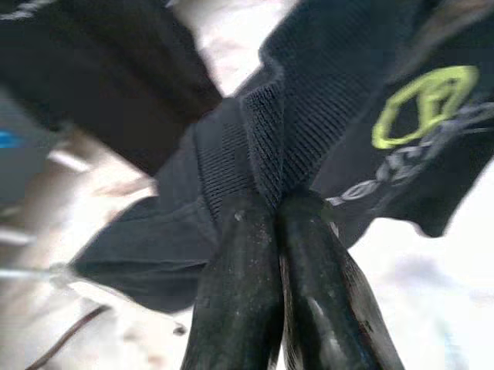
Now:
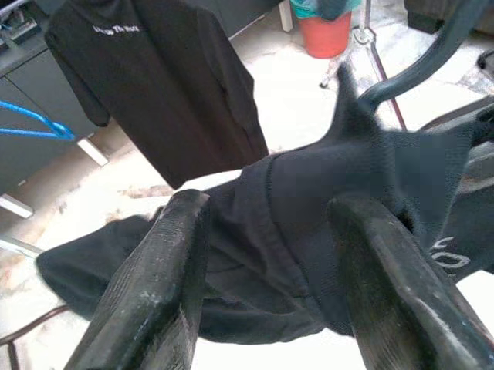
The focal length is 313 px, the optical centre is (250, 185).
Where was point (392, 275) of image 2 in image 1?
on the gripper
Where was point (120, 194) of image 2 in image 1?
[109, 195]
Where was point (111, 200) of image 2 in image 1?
[103, 203]
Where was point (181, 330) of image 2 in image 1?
on the gripper
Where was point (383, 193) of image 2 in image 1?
on the gripper
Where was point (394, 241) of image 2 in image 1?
on the gripper
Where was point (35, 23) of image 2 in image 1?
out of view
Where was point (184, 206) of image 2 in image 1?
on the gripper
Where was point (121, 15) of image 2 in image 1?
out of view
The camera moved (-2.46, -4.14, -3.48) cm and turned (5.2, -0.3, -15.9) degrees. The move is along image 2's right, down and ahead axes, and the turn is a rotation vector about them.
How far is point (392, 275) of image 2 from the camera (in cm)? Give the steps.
Same point in image 1: it moves with the camera, so can't triangulate
Depth by eye ≈ 6.1 cm
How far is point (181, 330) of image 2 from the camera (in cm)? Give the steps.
Same point in image 1: it moves with the camera, so can't triangulate
Depth by eye ≈ 6.0 cm
